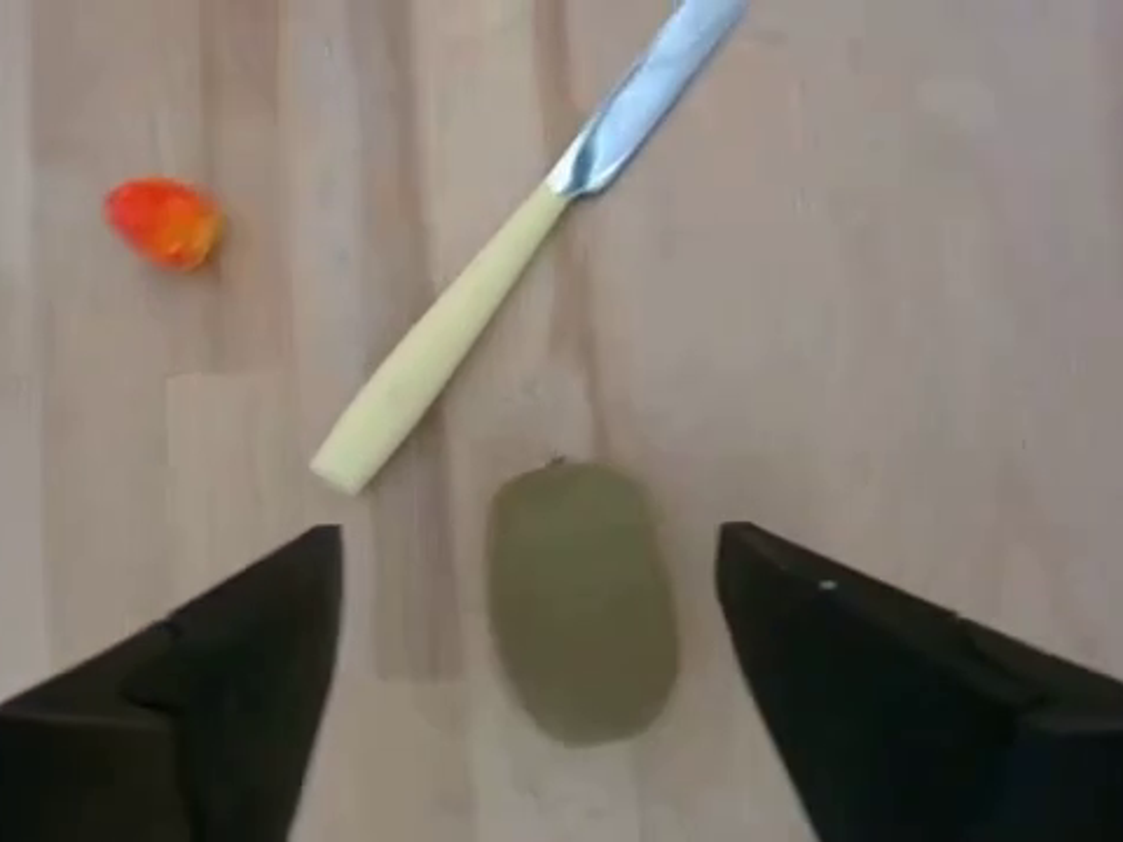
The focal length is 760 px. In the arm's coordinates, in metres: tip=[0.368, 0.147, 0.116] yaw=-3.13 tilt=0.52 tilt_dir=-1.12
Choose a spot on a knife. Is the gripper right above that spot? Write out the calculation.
Knife: at (499, 267)
Where the gripper would land: (572, 536)
Gap right in the image ≈ -0.022 m
Gap up in the image ≈ 0.077 m
Image right, in the arm's axes = (cos(yaw), sin(yaw)) = (cos(-3.13), sin(-3.13)) = (-1.000, -0.012)
Image up, in the arm's axes = (-sin(yaw), cos(yaw)) = (0.012, -1.000)
Move = gap right × image right + gap up × image up = -0.022 × (-1.000, -0.012) + 0.077 × (0.012, -1.000) = (0.023, -0.077) m
Goal = tip + move = (0.368, 0.147) + (0.023, -0.077) = (0.391, 0.070) m
Distance to move = √(0.023² + (-0.077)²) = 0.080 m
Lined up (within 0.02 m)? 0.080 ≥ 0.02, so no
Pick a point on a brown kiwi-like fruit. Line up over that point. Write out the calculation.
Brown kiwi-like fruit: at (581, 595)
Where the gripper would land: (572, 536)
Gap right in the image ≈ 0.003 m
Gap up in the image ≈ -0.013 m
Image right, in the arm's axes = (cos(yaw), sin(yaw)) = (cos(-3.13), sin(-3.13)) = (-1.000, -0.012)
Image up, in the arm's axes = (-sin(yaw), cos(yaw)) = (0.012, -1.000)
Move = gap right × image right + gap up × image up = 0.003 × (-1.000, -0.012) + (-0.013) × (0.012, -1.000) = (-0.003, 0.013) m
Goal = tip + move = (0.368, 0.147) + (-0.003, 0.013) = (0.365, 0.160) m
Distance to move = √((-0.003)² + 0.013²) = 0.013 m
Lined up to begin with (within 0.02 m)? 0.013 < 0.02, so yes
